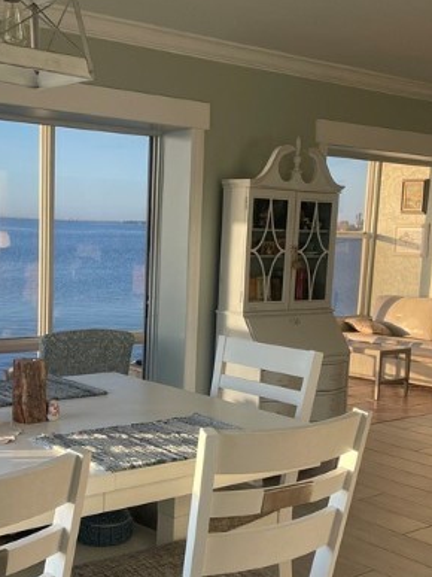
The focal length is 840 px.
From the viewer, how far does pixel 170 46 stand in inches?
185

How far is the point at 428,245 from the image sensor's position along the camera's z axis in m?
9.26

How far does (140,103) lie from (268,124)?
102cm

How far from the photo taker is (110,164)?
511cm

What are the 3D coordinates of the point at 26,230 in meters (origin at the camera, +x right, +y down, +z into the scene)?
(-1.14, -0.35, 5.07)

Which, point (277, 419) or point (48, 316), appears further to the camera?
point (48, 316)

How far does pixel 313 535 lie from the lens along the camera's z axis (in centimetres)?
176

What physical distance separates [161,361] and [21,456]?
10.6 ft

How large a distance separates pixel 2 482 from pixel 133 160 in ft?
13.3

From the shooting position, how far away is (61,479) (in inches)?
52.9

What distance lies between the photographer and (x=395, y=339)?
26.3ft

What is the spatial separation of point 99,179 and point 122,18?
3.45 ft

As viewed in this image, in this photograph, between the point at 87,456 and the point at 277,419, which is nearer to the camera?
the point at 87,456

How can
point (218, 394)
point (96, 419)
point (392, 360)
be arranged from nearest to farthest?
1. point (96, 419)
2. point (218, 394)
3. point (392, 360)

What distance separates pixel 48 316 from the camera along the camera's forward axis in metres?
5.16

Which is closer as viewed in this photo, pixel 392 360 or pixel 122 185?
pixel 122 185

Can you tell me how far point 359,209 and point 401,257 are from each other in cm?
70

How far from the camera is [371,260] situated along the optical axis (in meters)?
9.59

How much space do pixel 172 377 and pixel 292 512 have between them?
151 cm

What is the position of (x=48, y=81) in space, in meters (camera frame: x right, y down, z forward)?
(-0.48, -0.58, 2.43)

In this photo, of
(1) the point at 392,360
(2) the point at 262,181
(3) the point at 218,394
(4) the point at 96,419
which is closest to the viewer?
(4) the point at 96,419

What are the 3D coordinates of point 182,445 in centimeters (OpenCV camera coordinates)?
(-8, 38, 204)

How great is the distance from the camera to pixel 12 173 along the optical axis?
4.94 meters
